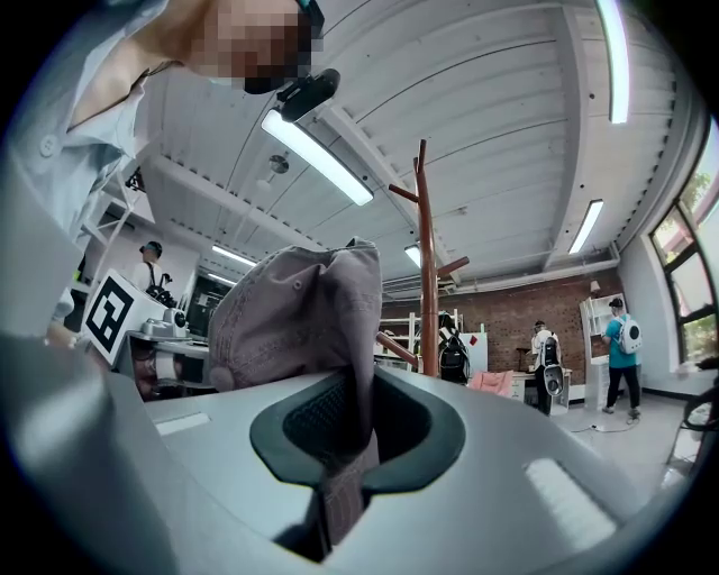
The distance from the camera to pixel x=292, y=185 is 1.93 metres.
The distance from the camera to pixel x=378, y=152 comes out to 1.41 metres.
Pixel x=334, y=339 has a depth from the camera of 0.11 metres.
The camera sees pixel x=282, y=237 at a depth of 2.77 metres.
Relative to the camera, pixel x=480, y=261 sits at a depth of 2.95 metres.
From the viewpoint of this photo, pixel x=464, y=374 is 1.33 metres away.
